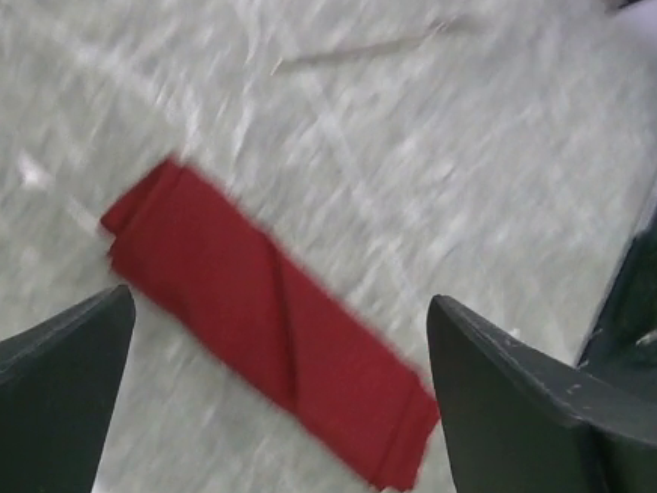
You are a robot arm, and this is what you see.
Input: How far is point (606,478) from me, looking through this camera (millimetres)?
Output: 64 mm
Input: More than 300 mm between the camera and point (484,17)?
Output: yes
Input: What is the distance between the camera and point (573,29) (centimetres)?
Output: 63.8 cm
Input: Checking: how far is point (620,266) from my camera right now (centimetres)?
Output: 59.3 cm
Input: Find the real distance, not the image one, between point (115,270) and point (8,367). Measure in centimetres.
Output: 25.2 cm
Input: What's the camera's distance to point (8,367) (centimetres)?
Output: 9.0 cm
